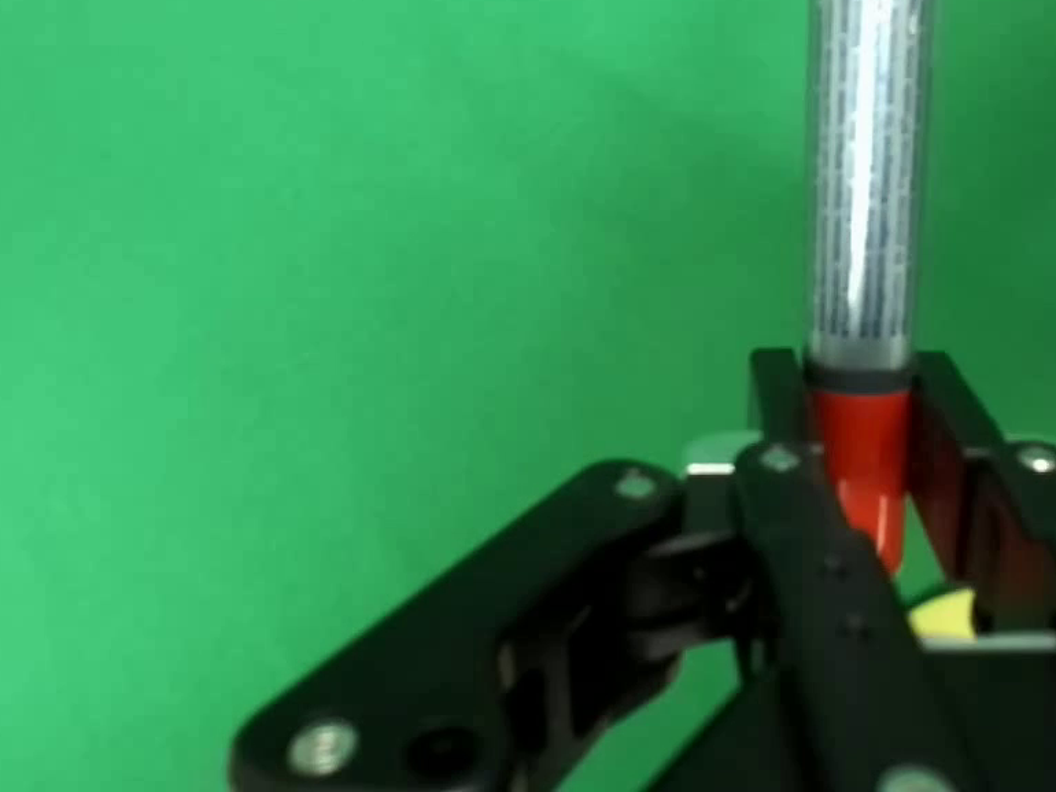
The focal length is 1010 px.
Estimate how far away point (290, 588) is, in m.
0.328
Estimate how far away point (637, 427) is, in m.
0.297
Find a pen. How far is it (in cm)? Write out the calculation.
Location: (871, 106)
Opposite edges: (814, 186), (916, 189)
Size in pixels = √((916 − 814)² + (189 − 186)²) = 102 px
True size ≈ 1.5 cm
Depth = focal length × true size ÷ size in pixels = 1010 × 1.5 ÷ 102 = 14.9 cm
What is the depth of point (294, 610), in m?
0.331
